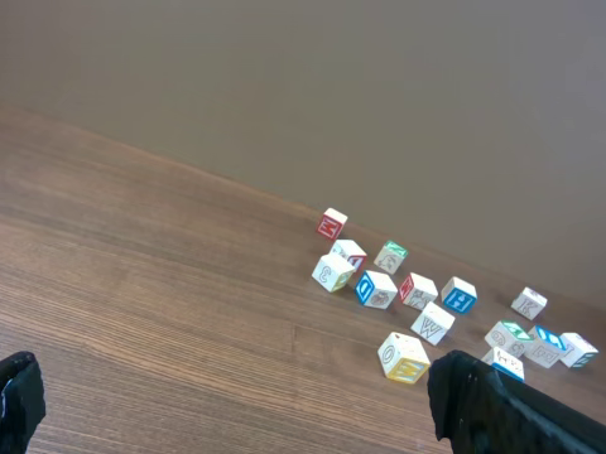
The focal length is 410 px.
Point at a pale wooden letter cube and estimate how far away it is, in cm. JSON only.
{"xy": [403, 358], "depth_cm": 35.9}
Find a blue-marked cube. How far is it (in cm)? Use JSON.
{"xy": [460, 296], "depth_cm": 50.7}
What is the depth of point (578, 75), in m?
0.520
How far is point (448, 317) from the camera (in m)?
0.435
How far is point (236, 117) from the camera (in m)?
0.583
